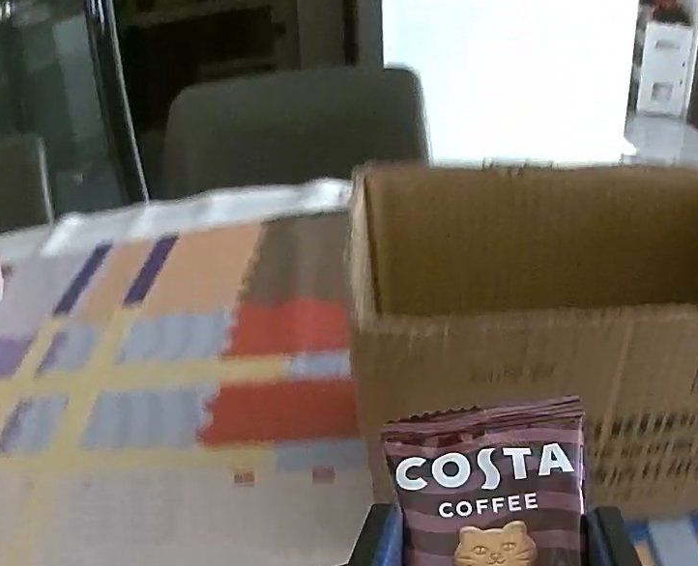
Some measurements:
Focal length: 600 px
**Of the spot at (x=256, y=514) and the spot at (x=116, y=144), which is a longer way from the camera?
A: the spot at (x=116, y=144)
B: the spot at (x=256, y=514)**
A

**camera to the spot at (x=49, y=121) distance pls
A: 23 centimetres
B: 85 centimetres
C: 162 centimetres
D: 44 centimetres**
C

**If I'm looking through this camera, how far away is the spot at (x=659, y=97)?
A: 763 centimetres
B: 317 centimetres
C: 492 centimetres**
B

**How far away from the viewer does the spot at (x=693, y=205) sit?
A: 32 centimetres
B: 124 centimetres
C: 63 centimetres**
A

